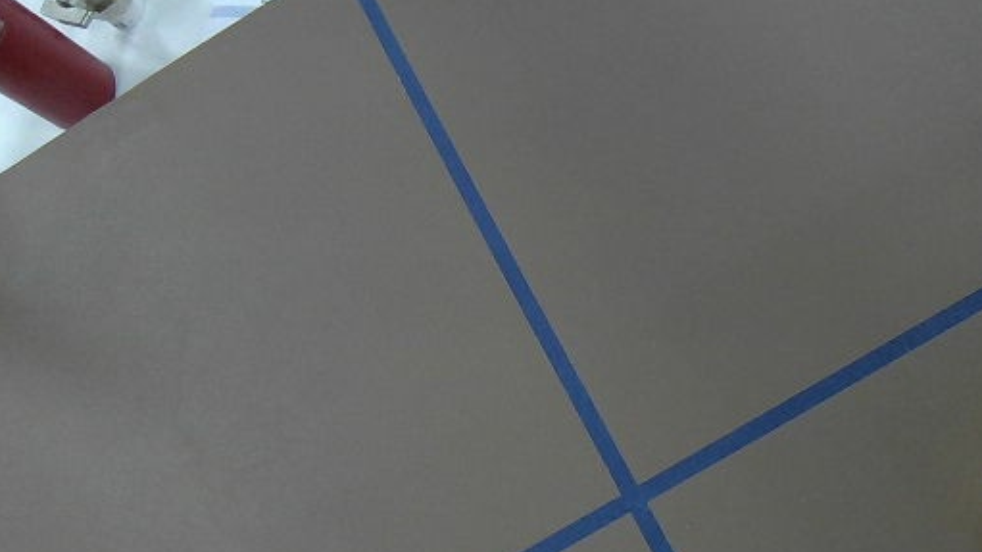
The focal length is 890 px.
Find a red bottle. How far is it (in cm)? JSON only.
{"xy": [43, 68], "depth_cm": 65.7}
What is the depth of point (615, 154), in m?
0.52
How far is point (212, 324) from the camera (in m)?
0.54
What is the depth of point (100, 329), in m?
0.56
